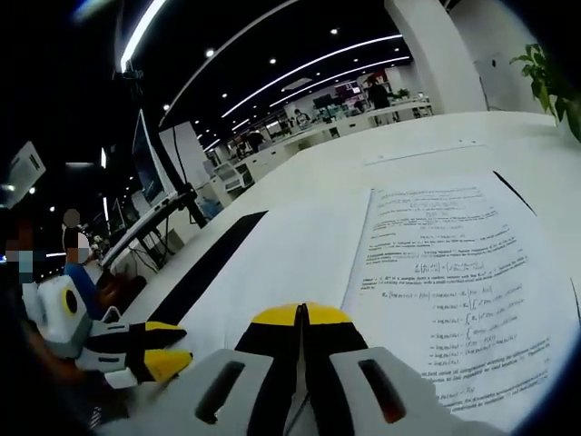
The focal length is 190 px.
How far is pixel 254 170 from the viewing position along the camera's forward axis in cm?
275.5

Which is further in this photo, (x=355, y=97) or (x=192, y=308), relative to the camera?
(x=355, y=97)

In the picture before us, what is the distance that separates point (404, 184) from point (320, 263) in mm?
156

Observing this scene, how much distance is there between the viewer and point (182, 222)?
5.886ft

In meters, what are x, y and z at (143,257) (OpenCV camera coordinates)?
(-1.437, 0.323, 1.340)

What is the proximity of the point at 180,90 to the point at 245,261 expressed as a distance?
3970 millimetres

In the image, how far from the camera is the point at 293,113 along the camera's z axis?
5.40 meters

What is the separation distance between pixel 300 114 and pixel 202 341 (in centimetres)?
627.6

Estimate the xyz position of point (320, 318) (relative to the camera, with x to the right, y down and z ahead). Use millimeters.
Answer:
(12, 49, 90)

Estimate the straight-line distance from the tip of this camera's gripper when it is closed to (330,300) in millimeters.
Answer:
21

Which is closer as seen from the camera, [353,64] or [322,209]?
[322,209]

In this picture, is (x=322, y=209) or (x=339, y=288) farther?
(x=322, y=209)

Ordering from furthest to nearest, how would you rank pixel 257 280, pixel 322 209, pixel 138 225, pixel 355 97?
pixel 355 97 > pixel 138 225 > pixel 322 209 > pixel 257 280

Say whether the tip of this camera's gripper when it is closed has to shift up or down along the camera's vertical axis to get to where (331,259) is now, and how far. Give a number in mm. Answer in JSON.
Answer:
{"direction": "up", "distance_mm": 29}

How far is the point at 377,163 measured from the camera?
0.36 m

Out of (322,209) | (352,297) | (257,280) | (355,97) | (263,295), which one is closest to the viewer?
(352,297)

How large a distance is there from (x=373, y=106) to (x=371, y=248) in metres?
4.58

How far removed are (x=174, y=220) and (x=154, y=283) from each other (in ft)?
5.66

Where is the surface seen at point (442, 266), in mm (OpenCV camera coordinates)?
(100, 30, 103)

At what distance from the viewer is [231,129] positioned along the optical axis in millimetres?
5468

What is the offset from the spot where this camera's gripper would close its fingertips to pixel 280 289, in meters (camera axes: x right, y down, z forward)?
(-0.020, -0.002, 0.040)

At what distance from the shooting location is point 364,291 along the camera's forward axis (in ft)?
0.40

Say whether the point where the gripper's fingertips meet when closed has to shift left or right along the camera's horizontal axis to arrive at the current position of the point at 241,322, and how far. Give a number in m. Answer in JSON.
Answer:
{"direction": "left", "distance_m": 0.053}

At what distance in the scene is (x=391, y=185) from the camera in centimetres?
23.3

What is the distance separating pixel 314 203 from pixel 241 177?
2.91m

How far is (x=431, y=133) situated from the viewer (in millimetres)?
406

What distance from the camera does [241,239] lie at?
0.32 m
